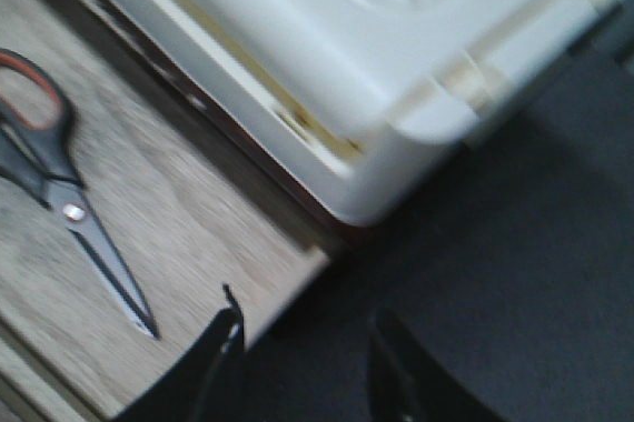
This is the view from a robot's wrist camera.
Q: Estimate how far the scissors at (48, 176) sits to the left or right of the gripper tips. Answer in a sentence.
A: To line the gripper up with the scissors at (48, 176), it needs to move 0.140 metres to the left.
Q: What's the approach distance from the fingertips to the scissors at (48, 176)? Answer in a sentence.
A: Measured along the approach axis, the fingertips are short of the scissors at (48, 176) by 0.179 metres.
